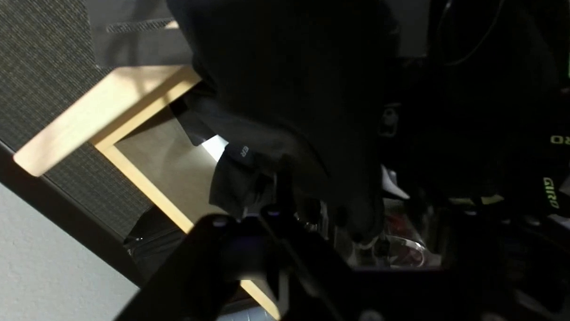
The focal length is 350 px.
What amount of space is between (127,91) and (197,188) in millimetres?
126

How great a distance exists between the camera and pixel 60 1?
2.672ft

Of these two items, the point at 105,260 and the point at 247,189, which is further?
the point at 105,260

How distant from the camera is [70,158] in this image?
3.461 ft

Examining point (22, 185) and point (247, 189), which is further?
point (22, 185)

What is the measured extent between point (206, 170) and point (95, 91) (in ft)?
0.462

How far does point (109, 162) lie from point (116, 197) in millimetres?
134

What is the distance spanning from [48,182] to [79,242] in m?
0.218

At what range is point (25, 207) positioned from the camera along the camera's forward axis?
1015 mm

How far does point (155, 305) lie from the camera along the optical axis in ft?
0.266

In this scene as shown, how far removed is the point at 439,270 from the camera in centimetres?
9.7

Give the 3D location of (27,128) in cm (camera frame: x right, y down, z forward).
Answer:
(-74.6, -9.3, 100.8)

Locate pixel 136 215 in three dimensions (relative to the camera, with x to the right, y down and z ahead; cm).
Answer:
(-49.6, 18.4, 116.3)

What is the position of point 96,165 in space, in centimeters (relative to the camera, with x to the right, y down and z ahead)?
(-57.6, 1.4, 106.1)

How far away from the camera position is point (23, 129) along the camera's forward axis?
3.317 feet

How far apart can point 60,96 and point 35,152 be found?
891 mm

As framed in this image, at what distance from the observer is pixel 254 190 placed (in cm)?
29.6

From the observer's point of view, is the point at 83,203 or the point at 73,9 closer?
the point at 73,9

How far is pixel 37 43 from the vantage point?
874 mm

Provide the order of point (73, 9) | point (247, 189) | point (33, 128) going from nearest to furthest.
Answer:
point (247, 189) → point (73, 9) → point (33, 128)

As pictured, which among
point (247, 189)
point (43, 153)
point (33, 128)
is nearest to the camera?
point (43, 153)

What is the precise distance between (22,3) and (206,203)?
0.873m

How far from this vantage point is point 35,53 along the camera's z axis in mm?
888
